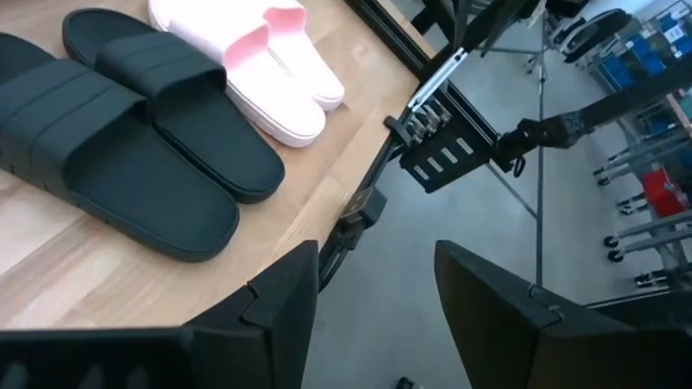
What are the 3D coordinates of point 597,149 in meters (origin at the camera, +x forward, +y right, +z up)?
(4.759, 3.415, 0.665)

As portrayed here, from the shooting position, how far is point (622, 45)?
415.7 centimetres

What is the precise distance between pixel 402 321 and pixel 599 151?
4751 mm

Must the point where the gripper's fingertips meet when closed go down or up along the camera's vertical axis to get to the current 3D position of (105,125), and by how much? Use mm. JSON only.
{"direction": "up", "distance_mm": 72}

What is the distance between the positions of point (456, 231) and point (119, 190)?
1954mm

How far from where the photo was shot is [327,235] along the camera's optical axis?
41.1 centimetres

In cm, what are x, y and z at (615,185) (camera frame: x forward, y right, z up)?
(449.5, 346.7, 16.5)

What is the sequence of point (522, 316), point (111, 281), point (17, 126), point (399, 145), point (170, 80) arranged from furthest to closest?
point (399, 145) → point (170, 80) → point (111, 281) → point (17, 126) → point (522, 316)

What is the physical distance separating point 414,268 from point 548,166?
247.2cm

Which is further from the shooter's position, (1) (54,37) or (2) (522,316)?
(1) (54,37)

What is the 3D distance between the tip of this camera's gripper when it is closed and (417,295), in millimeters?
1618

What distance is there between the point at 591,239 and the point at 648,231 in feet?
1.81

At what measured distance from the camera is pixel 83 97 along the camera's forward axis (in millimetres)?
253

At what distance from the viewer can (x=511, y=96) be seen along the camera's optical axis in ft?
11.21

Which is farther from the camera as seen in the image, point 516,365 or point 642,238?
point 642,238

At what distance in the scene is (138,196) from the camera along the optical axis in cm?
27.7

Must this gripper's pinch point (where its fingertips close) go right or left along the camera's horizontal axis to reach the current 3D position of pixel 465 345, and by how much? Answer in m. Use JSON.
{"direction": "right", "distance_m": 0.019}

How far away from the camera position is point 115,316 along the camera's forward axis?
10.16 inches

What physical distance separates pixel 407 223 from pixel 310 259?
68.79 inches

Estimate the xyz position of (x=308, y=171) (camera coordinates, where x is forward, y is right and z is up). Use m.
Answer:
(0.436, -0.050, 0.033)

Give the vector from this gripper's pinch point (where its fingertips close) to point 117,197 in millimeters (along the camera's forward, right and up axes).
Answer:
(158, -189, 20)

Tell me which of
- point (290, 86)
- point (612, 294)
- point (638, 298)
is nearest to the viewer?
point (290, 86)

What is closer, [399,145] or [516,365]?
[516,365]

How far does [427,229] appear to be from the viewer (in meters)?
1.88

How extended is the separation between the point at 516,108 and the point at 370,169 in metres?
3.35

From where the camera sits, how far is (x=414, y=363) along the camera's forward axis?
145.6 centimetres

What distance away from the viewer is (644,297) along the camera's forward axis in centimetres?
202.9
